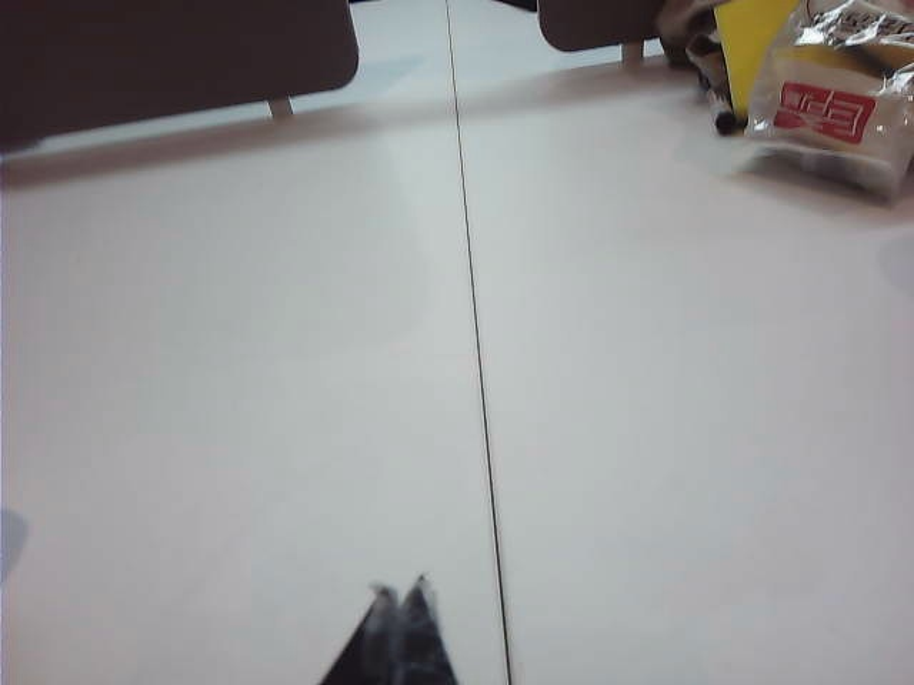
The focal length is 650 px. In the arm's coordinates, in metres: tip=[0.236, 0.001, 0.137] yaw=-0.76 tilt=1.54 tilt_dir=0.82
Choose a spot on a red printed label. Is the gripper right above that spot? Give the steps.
Red printed label: pixel (839, 114)
Spot straight below the gripper: below the image
Error right in the image ≈ 0.226 m
Error up in the image ≈ 0.360 m
Image right, in the arm's axes = (cos(yaw), sin(yaw)) = (cos(-0.76), sin(-0.76)) = (0.725, -0.689)
Image up, in the arm's axes = (-sin(yaw), cos(yaw)) = (0.689, 0.725)
Move = error right * image right + error up * image up = 0.226 * (0.725, -0.689) + 0.360 * (0.689, 0.725) = (0.412, 0.105) m
Goal = tip + move = (0.236, 0.001) + (0.412, 0.105) = (0.648, 0.106) m
Distance to move = sqrt(0.412^2 + 0.105^2) = 0.425 m
Lined up (within 0.02 m)? 0.425 >= 0.02, so no
